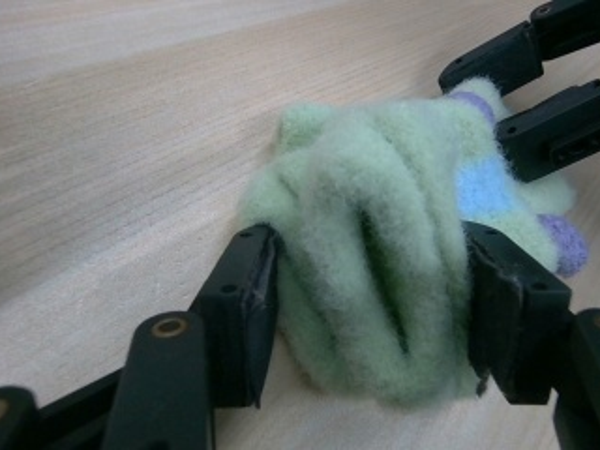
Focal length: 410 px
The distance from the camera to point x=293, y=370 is 10.7 cm.
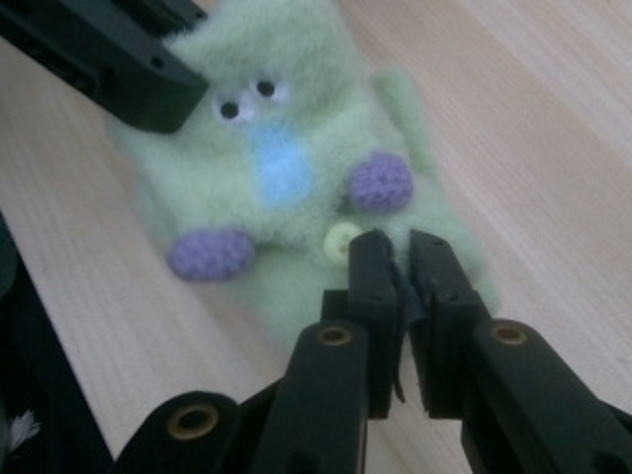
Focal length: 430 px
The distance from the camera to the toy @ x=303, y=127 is 9.3 cm.
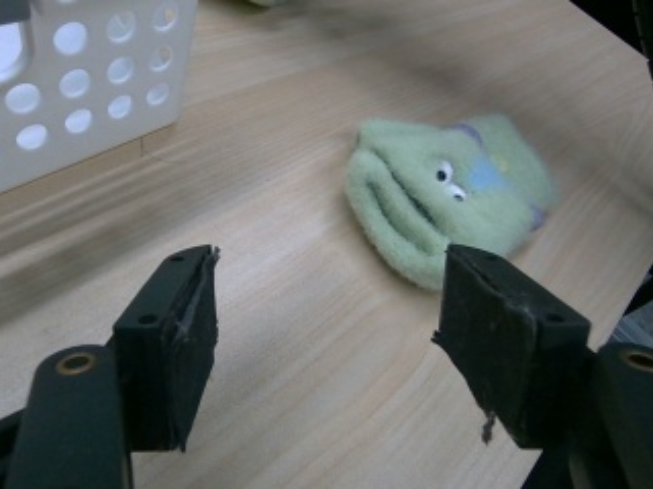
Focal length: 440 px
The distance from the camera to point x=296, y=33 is 24.7 cm.
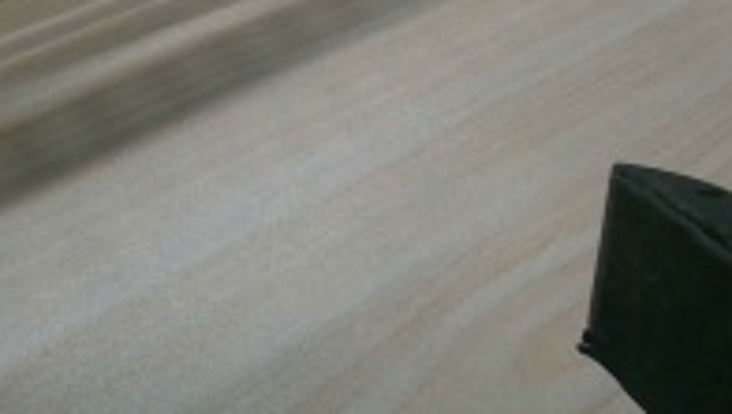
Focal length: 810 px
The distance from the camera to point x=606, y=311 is 9.8 cm.
